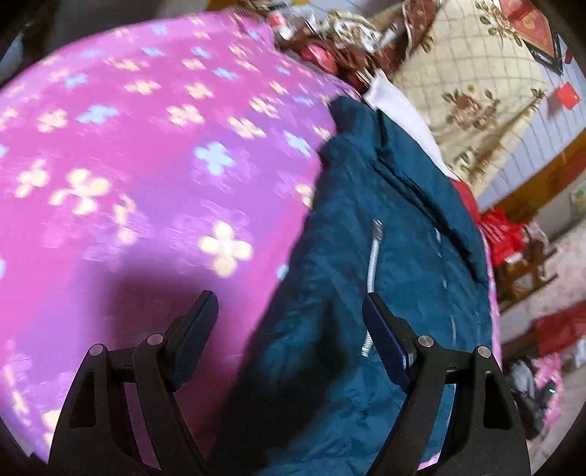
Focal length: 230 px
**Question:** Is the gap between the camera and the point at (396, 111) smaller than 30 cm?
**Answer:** Nope.

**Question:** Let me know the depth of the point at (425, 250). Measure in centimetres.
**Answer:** 26.3 cm.

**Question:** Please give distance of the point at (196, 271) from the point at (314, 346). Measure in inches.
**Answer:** 3.5 in.

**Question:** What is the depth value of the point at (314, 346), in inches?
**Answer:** 4.9 in.

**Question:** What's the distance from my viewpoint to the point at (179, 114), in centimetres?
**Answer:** 19.1 cm.

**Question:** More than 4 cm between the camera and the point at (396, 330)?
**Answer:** Yep.

